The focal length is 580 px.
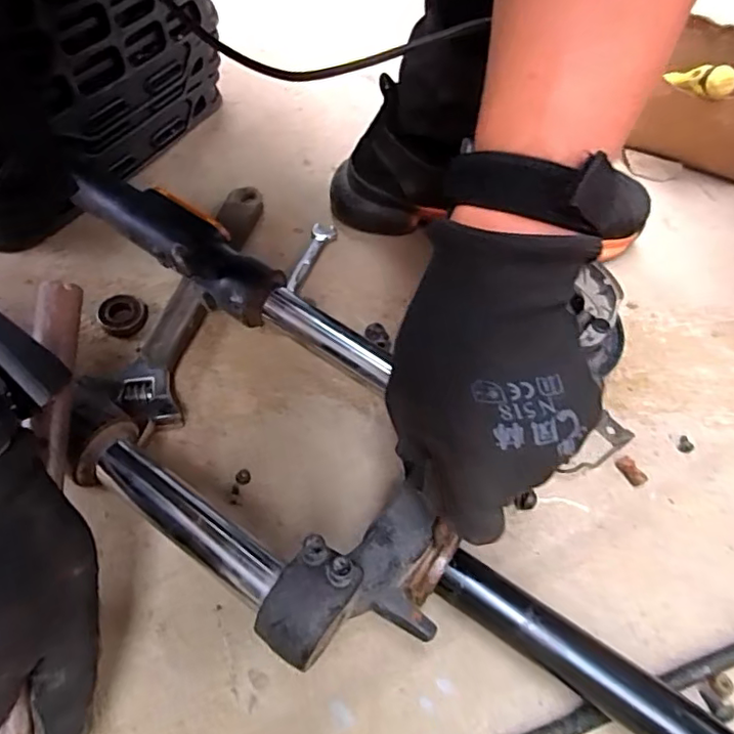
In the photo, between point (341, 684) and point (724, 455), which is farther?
point (724, 455)

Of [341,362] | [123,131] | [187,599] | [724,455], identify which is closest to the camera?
[187,599]

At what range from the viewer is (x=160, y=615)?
1.027 feet

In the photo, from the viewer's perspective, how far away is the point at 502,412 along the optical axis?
236 mm

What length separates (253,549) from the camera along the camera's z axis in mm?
286

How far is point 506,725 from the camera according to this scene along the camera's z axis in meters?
0.309

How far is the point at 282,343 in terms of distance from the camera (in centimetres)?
43.3

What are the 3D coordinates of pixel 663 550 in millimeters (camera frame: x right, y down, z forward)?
(181, 112, 384)

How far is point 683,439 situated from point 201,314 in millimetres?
356

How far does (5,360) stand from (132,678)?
17.1 centimetres

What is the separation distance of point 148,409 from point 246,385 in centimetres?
7.0

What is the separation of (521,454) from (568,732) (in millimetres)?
163

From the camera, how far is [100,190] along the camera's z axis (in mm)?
394

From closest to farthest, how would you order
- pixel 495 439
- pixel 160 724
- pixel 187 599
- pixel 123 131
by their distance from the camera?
pixel 495 439, pixel 160 724, pixel 187 599, pixel 123 131

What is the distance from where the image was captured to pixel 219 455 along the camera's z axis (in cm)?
37.3

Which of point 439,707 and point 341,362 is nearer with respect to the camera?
point 439,707

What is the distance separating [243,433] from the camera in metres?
0.385

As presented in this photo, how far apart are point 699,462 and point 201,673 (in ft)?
1.144

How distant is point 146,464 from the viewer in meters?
0.307

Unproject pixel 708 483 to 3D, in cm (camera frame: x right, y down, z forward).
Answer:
(22.7, 7.7, 41.7)

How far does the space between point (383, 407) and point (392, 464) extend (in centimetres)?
4.2

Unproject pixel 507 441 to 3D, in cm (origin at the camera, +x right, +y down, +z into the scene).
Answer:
(5.4, 2.9, 23.7)

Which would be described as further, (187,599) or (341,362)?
(341,362)
